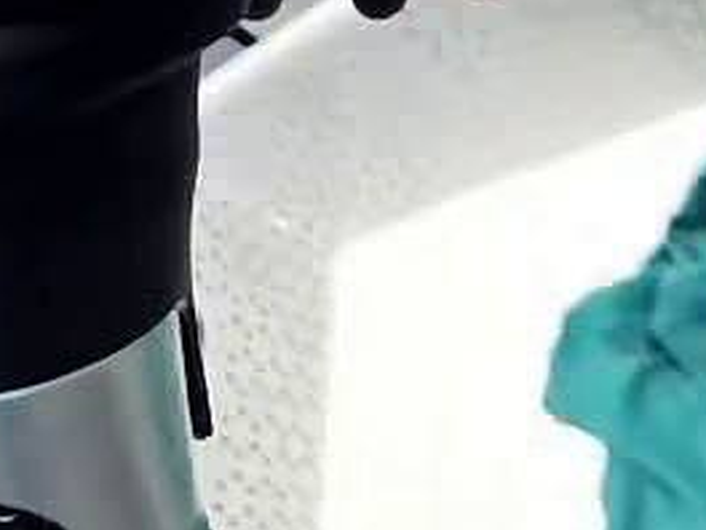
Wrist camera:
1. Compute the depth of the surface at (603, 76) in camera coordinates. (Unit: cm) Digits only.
31.5
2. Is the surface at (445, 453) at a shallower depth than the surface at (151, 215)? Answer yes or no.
No
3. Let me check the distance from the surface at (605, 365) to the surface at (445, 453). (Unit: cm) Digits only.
9.5
